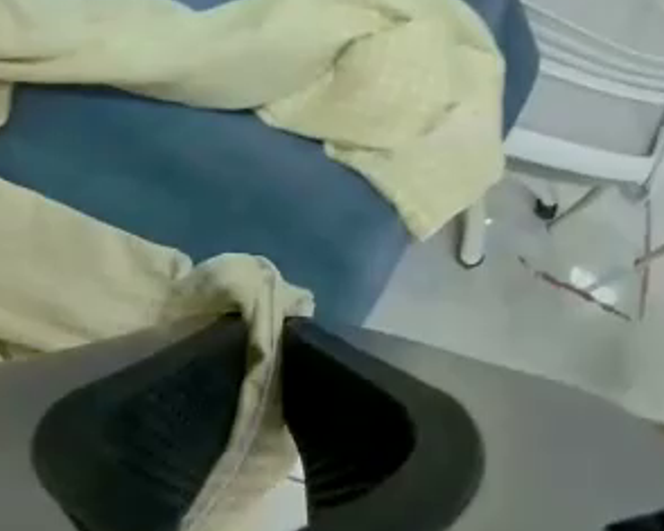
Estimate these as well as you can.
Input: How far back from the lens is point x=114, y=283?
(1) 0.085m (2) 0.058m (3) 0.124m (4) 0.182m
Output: 3
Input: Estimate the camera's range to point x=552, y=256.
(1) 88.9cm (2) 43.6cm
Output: 1
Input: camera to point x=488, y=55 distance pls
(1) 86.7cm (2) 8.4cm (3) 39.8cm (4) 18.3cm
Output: 4
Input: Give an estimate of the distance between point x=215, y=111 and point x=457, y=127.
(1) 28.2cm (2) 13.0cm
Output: 2
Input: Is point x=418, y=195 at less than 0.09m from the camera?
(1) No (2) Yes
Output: 1
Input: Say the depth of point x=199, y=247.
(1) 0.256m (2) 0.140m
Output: 2
